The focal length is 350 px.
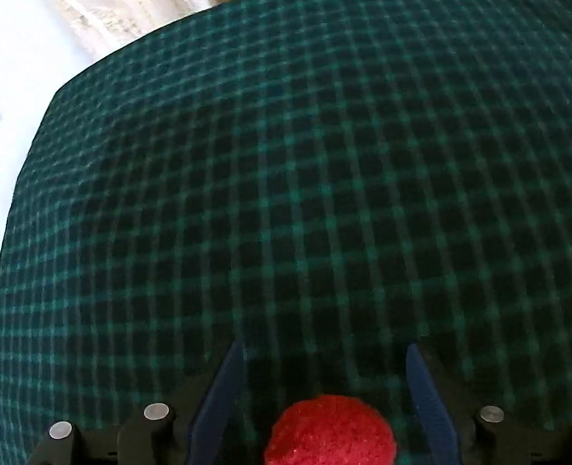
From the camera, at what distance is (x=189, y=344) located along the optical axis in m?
0.15

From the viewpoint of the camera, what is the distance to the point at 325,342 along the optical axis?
0.13 metres

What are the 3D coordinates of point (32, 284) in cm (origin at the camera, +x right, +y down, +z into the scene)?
(-18.1, 3.3, 19.5)

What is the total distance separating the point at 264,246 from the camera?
0.504 ft

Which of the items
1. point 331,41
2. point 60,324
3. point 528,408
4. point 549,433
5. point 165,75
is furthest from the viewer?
point 165,75

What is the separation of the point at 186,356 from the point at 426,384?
10.3 centimetres

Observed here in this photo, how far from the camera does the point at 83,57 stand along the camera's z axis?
0.36m

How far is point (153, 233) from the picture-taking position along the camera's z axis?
17.5 cm

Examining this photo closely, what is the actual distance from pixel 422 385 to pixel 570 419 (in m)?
0.08

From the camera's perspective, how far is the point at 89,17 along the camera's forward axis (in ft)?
1.06

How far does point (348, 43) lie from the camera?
0.626 feet

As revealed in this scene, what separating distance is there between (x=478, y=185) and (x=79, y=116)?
11.72 inches

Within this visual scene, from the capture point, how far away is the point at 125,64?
10.09 inches

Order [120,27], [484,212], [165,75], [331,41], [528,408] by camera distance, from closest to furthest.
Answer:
[528,408]
[484,212]
[331,41]
[165,75]
[120,27]

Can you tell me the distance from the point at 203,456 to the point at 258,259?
0.303 ft

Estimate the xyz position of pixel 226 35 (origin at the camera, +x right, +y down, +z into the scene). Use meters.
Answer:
(-0.048, -0.147, 0.227)

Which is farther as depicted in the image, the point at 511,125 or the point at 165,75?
the point at 165,75

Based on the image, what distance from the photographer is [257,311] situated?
14.3 centimetres

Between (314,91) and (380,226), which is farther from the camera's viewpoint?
(314,91)

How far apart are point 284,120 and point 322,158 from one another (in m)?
0.03

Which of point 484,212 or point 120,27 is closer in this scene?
point 484,212

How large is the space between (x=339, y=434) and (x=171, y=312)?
0.10 meters

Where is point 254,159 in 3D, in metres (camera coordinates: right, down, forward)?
(-0.016, -0.037, 0.173)
